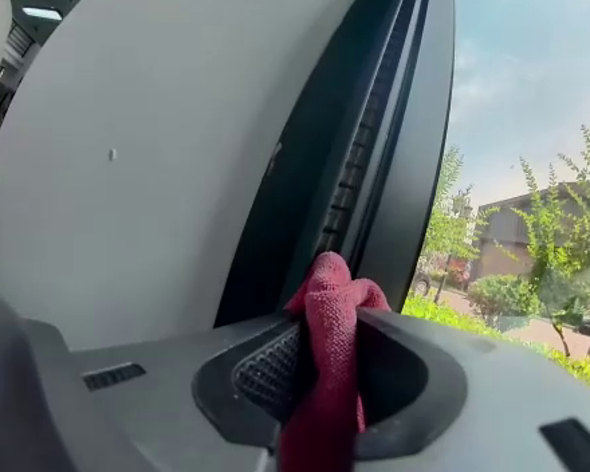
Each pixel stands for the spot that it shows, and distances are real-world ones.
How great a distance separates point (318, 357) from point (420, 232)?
0.11 meters

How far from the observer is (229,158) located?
133mm

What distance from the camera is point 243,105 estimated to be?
129mm

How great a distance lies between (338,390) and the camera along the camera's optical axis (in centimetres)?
8.2

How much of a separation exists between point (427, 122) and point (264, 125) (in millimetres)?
129

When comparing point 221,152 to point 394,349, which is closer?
point 394,349

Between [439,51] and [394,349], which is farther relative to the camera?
[439,51]

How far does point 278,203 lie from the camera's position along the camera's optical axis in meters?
0.14

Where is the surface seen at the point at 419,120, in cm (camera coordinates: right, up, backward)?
(9.4, 9.0, -12.2)

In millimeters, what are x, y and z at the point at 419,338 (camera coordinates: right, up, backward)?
(44, -40, -63)

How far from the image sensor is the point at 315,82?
13.7 centimetres

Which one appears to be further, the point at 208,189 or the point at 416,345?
the point at 208,189

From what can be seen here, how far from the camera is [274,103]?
0.13 meters

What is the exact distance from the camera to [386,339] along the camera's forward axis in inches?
2.76

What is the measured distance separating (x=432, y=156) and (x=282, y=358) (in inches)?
6.70

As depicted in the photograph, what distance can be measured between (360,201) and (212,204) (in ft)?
0.32

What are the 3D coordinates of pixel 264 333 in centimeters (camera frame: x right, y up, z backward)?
(-1.3, -3.9, -7.9)

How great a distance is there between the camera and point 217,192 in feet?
0.44

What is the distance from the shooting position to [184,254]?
134mm

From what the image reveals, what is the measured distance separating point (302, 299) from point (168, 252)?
0.10 m

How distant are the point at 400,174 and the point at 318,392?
13.8cm
